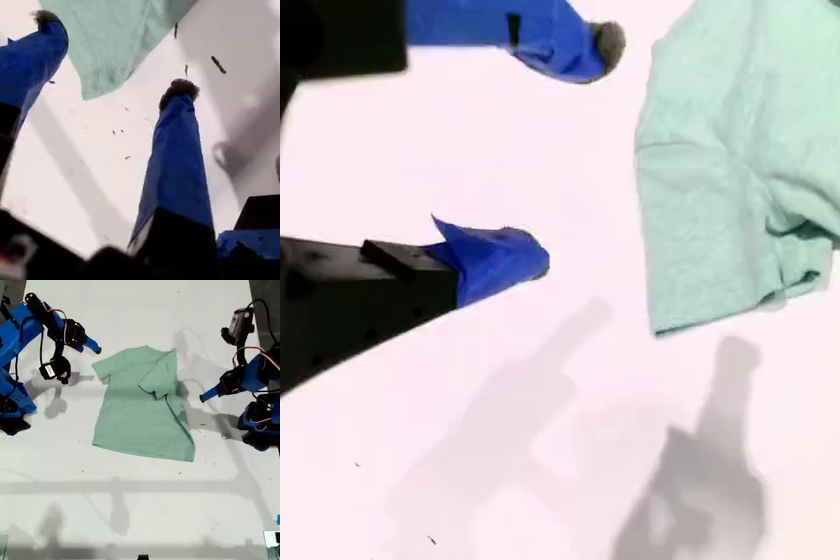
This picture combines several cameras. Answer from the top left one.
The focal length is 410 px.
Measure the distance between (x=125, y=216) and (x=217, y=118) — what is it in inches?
5.04

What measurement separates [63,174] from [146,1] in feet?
0.572

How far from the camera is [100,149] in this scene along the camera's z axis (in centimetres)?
34.2

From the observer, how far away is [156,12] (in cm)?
27.6

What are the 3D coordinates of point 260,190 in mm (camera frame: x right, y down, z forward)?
(86, 36, 291)

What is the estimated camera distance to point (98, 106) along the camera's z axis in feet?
1.076

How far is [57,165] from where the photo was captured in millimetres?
372

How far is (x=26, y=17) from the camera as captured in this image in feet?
1.072

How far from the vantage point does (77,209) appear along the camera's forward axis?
0.381 meters

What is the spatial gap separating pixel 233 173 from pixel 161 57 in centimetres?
9.9

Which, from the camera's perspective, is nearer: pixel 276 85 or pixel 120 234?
pixel 276 85

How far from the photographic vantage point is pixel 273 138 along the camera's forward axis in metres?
0.273

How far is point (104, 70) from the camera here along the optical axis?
313mm

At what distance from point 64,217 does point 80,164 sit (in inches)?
2.56

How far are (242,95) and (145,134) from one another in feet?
0.276

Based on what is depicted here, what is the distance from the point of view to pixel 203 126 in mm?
293

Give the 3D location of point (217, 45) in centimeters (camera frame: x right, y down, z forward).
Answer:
(5.1, -6.2, 26.6)

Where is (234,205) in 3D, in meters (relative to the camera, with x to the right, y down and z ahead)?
(0.070, 0.049, 0.305)
